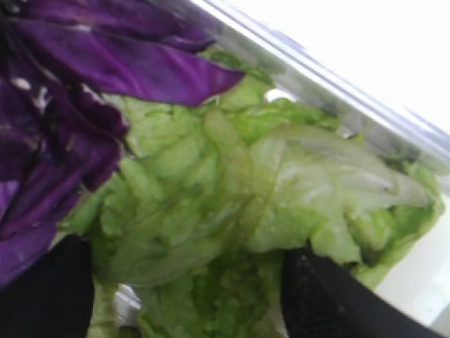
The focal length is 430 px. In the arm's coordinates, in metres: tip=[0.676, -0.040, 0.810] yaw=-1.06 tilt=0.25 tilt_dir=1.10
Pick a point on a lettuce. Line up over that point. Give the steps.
Lettuce: at (256, 207)
Where the gripper would land: (188, 263)
Offset right in the image ≈ 0.019 m
Offset up in the image ≈ 0.019 m
Image right, in the arm's axes = (cos(yaw), sin(yaw)) = (cos(-1.06), sin(-1.06)) = (0.489, -0.872)
Image up, in the arm's axes = (-sin(yaw), cos(yaw)) = (0.872, 0.489)
Move = offset right × image right + offset up × image up = 0.019 × (0.489, -0.872) + 0.019 × (0.872, 0.489) = (0.026, -0.007) m
Target = tip + move = (0.676, -0.040) + (0.026, -0.007) = (0.702, -0.047) m
Length of the move = √(0.026² + (-0.007)²) = 0.027 m
Already lined up (within 0.02 m)? 0.027 ≥ 0.02, so no
